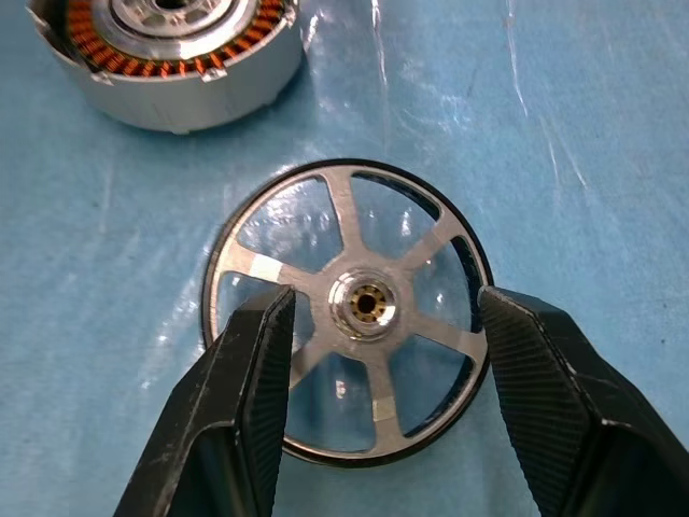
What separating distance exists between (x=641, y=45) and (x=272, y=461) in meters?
0.234

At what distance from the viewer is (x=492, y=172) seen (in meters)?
0.164

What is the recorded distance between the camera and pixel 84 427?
0.418ft

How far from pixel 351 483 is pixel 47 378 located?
0.099 meters

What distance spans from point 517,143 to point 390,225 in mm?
66

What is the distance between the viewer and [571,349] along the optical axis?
0.232 ft

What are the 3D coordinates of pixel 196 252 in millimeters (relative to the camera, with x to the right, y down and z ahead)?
(-49, -3, 147)

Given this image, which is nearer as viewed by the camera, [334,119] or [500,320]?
[500,320]

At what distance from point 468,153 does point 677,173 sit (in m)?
0.084

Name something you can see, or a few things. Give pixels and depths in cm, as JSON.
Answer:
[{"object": "spoked rotor", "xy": [351, 308], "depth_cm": 10.8}]

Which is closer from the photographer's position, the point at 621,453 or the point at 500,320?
the point at 621,453

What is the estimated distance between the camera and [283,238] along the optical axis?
5.87 inches

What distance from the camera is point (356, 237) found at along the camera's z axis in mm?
114

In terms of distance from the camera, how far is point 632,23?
198 mm

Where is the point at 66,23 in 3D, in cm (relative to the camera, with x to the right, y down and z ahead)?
(-9.4, -8.3, 14.6)

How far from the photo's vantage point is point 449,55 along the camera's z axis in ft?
0.609

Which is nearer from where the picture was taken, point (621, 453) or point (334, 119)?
point (621, 453)

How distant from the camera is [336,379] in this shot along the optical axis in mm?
130
